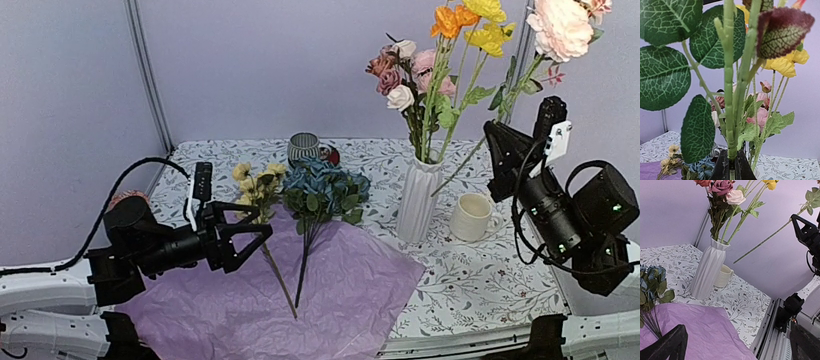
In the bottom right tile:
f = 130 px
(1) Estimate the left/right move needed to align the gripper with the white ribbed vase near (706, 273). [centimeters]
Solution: left 11.0 centimeters
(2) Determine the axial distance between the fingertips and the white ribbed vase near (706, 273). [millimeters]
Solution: 317 millimeters
